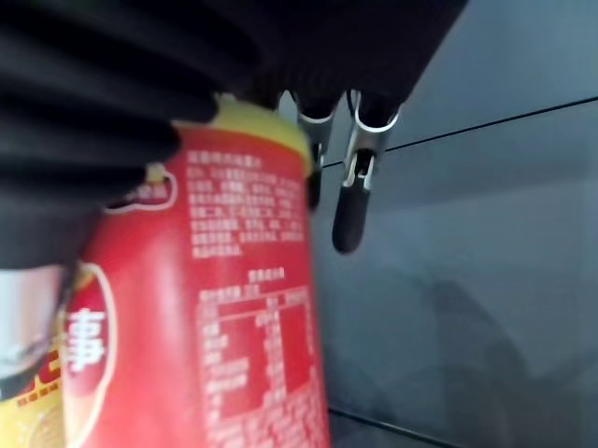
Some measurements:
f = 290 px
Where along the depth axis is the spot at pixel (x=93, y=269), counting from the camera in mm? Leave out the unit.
61
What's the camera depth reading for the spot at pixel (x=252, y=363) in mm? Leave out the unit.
63
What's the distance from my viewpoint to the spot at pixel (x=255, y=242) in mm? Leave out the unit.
65
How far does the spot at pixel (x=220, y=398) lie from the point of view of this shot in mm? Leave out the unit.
59
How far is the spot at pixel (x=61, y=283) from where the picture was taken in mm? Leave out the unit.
61
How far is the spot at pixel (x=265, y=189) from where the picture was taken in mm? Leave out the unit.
68
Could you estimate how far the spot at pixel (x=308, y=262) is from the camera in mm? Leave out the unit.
78
